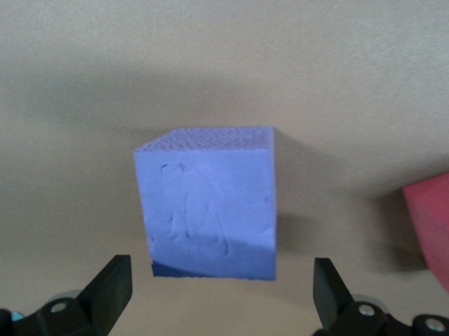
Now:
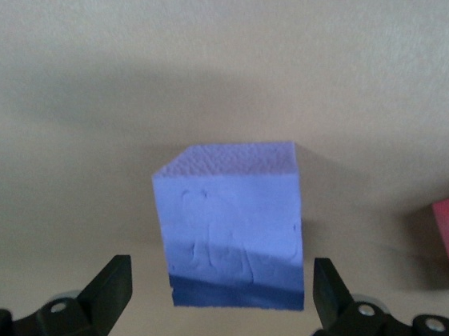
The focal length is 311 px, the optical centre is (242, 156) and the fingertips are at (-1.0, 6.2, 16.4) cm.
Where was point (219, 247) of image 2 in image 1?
[196, 219]
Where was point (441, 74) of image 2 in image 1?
[410, 63]
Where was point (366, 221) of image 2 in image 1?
[341, 204]
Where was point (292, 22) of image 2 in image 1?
[272, 10]
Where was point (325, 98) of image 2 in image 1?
[302, 84]
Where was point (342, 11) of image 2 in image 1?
[318, 2]
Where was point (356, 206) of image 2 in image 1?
[332, 190]
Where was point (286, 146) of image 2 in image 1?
[265, 129]
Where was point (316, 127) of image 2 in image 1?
[294, 112]
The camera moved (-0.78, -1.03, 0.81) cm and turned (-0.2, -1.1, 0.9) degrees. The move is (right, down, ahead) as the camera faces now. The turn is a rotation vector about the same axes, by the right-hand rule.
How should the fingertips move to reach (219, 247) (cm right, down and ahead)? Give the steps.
Match in image 1: (196, 219)
Lens distortion: small
Corrected for the turn = (196, 219) rotated by (0.2, 1.1, -0.9) degrees = (203, 218)
Parallax in y = 218 - 247 = -29 px
Pixels from centre = 218 - 156 = 62 px
Depth = (focal length * move down - pixels from centre * move ahead) / parallax = (311 * (-1.03) - 62 * 0.81) / (-29) = (-320.33 - 50.22) / (-29) = -370.55 / (-29) = 12.8 cm
Right of the camera = (x - centre x) * depth / focal length = (219 - 242) * 12.8 / 311 = -0.9 cm
Down from the camera = (y - centre y) * depth / focal length = (247 - 156) * 12.8 / 311 = 3.7 cm
From the fingertips = (right, down, depth) - fingertips = (-0.9, 3.7, 12.8) - (-1.0, 6.2, 16.4) = (0.1, -2.5, -3.6) cm
Between the fingers? no
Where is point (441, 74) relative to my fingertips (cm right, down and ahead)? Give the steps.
Match in image 1: (410, 63)
Lens distortion: small
Corrected for the turn = (410, 63) rotated by (0.2, 1.1, -0.9) degrees = (416, 58)
Parallax in x = 416 - 441 = -25 px
Pixels from centre = 416 - 242 = 174 px
Depth = (focal length * move right - pixels from centre * move ahead) / parallax = (311 * (-0.78) - 174 * 0.81) / (-25) = (-242.58 - 140.94) / (-25) = -383.52 / (-25) = 15.3 cm
Right of the camera ~ 9.9 cm
Down from the camera ~ -4.1 cm
From the fingertips = (right, down, depth) - fingertips = (9.9, -4.1, 15.3) - (-1.0, 6.2, 16.4) = (10.9, -10.3, -1.1) cm
Between the fingers? no
